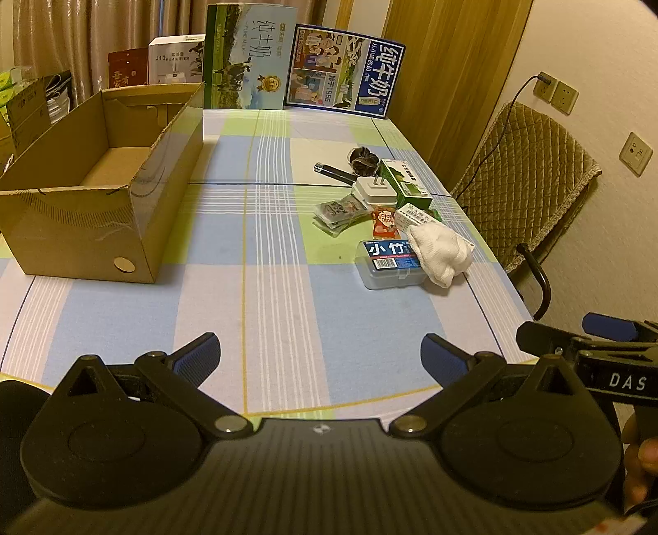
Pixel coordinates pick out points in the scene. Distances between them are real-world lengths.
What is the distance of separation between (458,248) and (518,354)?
161 millimetres

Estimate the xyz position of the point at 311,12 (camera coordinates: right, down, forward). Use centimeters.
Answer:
(-4.8, -125.4, 117.9)

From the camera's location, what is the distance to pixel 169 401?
0.217 ft

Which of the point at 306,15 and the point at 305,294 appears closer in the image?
the point at 305,294

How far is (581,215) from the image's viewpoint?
633 mm

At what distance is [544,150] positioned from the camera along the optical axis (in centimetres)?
68.1

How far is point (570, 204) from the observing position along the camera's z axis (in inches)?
23.85

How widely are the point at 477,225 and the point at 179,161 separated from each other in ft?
3.091

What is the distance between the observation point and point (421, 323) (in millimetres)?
337

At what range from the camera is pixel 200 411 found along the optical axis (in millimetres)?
62

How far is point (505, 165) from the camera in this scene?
830mm

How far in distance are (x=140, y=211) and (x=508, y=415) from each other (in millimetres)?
301

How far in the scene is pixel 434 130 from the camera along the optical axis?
95.1 centimetres

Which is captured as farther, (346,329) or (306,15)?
(306,15)

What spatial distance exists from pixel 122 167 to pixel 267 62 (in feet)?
1.317

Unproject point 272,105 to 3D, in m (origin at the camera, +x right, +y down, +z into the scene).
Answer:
(-0.122, -0.384, 0.686)

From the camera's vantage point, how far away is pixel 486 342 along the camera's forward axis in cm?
33.1

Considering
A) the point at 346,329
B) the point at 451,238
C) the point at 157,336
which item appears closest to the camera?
the point at 157,336

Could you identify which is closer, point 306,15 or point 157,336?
point 157,336

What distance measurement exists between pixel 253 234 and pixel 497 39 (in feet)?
3.346

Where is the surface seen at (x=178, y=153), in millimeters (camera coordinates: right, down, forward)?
(-190, -143, 361)

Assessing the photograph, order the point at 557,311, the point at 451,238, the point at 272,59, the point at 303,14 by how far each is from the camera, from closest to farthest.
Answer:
1. the point at 451,238
2. the point at 272,59
3. the point at 557,311
4. the point at 303,14

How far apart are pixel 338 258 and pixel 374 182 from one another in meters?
0.165
